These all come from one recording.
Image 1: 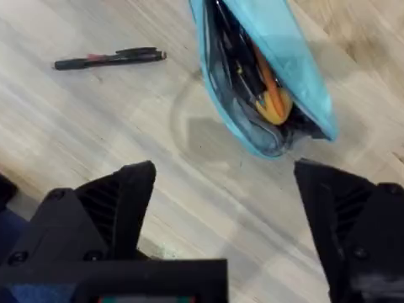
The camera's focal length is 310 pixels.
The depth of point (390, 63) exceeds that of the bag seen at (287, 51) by 5.9 cm.
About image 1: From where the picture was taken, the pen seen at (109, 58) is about 36.3 cm away.
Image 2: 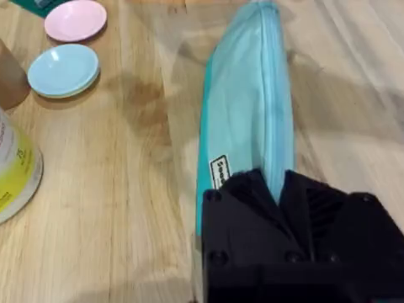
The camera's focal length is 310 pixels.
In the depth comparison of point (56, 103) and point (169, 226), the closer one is point (169, 226).
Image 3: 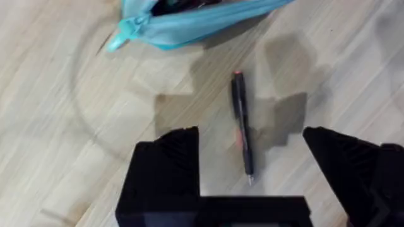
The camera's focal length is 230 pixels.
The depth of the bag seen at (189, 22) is 18.0 cm.
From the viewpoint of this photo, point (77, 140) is 27.0 cm away.
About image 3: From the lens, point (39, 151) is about 26.8 cm away.
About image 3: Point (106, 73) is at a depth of 25.6 cm.
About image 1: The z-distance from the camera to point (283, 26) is 27.9 cm.
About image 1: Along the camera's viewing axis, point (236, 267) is 45.1 cm out.
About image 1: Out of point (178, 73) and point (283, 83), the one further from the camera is point (178, 73).
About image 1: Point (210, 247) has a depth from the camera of 44.4 cm.
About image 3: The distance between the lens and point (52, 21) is 24.0 cm.
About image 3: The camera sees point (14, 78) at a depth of 24.9 cm.
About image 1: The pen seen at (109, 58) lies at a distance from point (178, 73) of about 8.1 cm.
